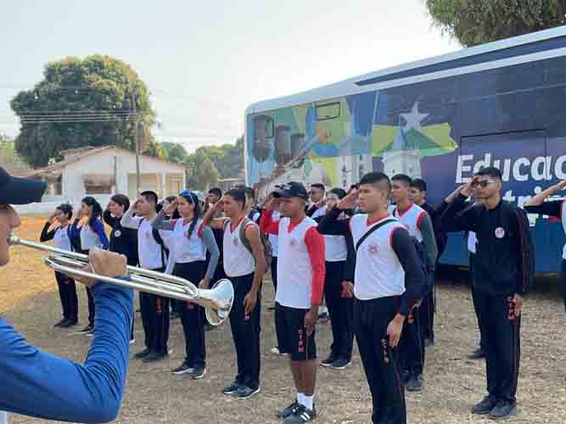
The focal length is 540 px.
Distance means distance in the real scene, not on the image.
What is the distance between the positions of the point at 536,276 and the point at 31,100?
129 ft

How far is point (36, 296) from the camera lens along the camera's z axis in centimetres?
1060

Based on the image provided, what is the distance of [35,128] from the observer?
39510 millimetres

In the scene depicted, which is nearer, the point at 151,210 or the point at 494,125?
the point at 151,210

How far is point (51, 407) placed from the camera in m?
1.26

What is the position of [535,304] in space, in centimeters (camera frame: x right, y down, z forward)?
(383, 141, 827)

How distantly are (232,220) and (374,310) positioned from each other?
1977mm

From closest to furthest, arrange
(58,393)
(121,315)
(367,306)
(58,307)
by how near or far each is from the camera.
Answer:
(58,393) → (121,315) → (367,306) → (58,307)

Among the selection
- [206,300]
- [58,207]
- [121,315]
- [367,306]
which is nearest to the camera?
[121,315]

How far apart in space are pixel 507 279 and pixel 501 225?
17.9 inches

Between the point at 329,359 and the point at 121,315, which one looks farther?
the point at 329,359

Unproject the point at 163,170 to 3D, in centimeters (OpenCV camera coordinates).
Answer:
(-969, -333, 4331)

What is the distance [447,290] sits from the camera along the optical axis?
968 cm

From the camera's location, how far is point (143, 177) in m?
43.8

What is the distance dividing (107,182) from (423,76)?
3641 centimetres

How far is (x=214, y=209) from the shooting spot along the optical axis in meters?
6.01

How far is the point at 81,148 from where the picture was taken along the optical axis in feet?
130

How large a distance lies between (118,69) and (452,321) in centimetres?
4095

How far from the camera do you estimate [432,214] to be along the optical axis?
20.7 ft

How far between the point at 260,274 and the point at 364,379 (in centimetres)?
160

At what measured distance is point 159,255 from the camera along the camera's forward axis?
21.6ft

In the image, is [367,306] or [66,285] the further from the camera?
[66,285]

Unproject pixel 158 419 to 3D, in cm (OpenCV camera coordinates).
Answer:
(-110, 183, 471)
